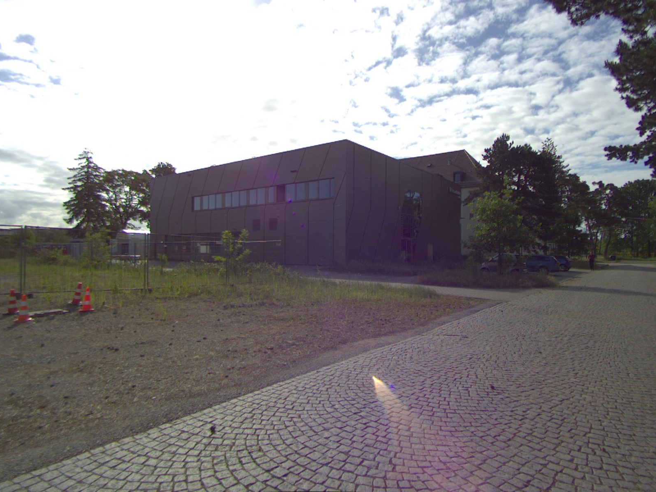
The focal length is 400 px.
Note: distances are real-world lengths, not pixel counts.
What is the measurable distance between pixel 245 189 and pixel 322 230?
1061cm

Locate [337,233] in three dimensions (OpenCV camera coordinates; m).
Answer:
(0.77, -0.96, 33.04)

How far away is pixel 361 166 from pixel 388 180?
4.96 meters

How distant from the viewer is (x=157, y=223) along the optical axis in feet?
161

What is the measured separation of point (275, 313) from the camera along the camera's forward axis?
9006 mm

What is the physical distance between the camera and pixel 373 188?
36.3 meters

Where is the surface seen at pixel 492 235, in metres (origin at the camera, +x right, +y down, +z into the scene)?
(9.06, -0.58, 22.60)

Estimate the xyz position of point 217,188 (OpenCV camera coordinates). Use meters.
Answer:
(-11.79, -5.81, 42.48)

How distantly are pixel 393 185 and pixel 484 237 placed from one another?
1793cm

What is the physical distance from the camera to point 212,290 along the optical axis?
44.2ft

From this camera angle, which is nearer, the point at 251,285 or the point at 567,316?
the point at 567,316

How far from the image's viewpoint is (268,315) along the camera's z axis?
344 inches

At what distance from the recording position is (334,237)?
109 feet

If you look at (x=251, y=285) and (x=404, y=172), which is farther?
(x=404, y=172)

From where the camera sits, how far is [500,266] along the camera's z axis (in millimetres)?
23422

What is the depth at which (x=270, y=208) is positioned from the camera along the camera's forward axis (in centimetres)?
3775

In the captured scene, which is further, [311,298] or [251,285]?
[251,285]

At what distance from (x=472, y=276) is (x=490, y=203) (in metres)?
5.29

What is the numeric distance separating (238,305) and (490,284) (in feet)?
39.6

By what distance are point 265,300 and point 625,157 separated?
33.6m

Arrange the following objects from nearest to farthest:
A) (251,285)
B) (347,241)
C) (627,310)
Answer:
(627,310) → (251,285) → (347,241)

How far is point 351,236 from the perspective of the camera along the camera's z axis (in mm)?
33655

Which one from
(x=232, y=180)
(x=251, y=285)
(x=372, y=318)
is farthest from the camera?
(x=232, y=180)
